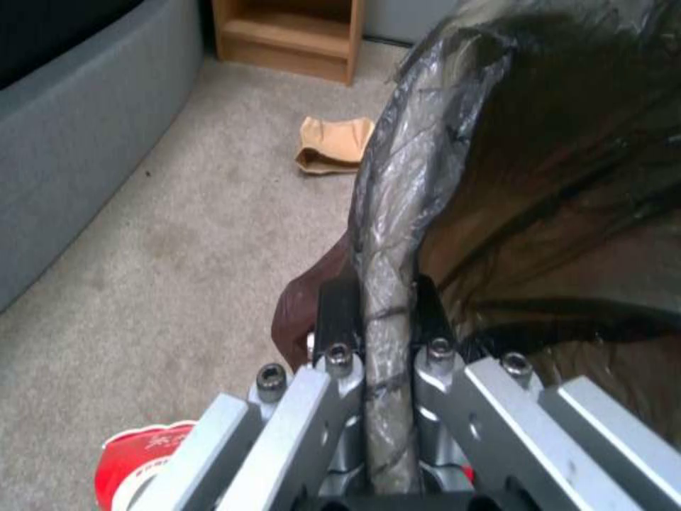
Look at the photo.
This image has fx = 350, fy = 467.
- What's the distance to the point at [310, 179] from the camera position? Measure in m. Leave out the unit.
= 0.729
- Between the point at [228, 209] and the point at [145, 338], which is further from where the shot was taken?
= point at [228, 209]
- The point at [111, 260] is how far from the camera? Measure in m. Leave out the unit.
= 0.543
